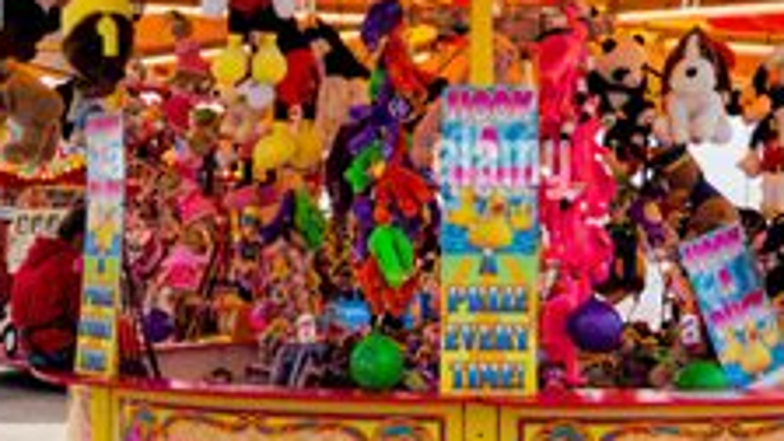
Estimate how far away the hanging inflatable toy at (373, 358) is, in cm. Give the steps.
Edges: (376, 332), (376, 391)
Actual span ≈ 31.2 cm
Span in pixels = 391 − 332 = 59 px
Focal length ≈ 1160 px
Depth = focal length × actual span / span in pixels = 1160 × 31.2 / 59 = 613.4 cm
